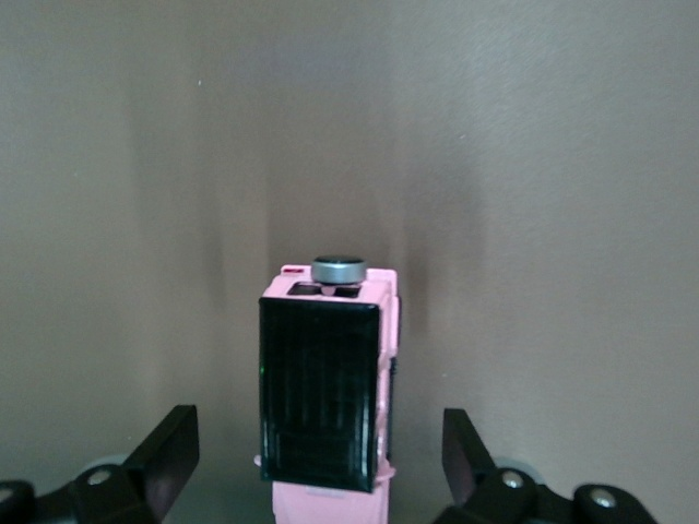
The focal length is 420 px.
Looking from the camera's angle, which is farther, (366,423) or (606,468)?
(606,468)

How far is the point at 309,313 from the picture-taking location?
0.12 metres

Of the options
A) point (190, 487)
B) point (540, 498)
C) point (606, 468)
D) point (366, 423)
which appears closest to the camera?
point (540, 498)

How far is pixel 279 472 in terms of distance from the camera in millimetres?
131

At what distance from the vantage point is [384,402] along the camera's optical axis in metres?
0.13

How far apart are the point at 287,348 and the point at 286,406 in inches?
0.71

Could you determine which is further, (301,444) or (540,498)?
(301,444)

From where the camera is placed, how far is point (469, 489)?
117 mm

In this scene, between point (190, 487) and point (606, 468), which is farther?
point (190, 487)

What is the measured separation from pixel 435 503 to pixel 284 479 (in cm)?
7.3

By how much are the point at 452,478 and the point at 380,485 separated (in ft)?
0.08

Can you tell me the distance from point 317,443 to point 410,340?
53mm

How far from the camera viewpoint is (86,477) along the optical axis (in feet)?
0.34

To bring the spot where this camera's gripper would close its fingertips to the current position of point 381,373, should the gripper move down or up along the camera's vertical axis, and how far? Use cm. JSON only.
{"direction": "up", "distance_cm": 2.7}

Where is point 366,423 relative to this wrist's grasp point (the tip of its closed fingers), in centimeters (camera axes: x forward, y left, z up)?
(-4.0, -1.5, 1.3)

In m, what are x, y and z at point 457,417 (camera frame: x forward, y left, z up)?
(0.140, -0.035, -0.051)

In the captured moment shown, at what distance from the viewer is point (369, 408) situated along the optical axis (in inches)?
4.85

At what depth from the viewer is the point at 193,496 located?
18.4cm

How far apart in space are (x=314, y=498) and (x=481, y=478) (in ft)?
0.20

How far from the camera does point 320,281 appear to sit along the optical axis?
5.16 inches

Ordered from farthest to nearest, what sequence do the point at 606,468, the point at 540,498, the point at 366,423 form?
1. the point at 606,468
2. the point at 366,423
3. the point at 540,498

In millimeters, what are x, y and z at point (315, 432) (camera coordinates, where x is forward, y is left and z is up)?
(127, 11, -51)

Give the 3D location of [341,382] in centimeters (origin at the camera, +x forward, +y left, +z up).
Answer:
(12.3, 0.3, -3.5)

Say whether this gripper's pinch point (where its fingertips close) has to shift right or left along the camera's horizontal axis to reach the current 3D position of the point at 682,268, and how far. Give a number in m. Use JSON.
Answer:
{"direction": "right", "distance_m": 0.123}

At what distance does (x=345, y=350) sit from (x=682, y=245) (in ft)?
0.39

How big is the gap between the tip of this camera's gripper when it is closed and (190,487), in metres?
0.07

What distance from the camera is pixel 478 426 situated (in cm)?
16.1
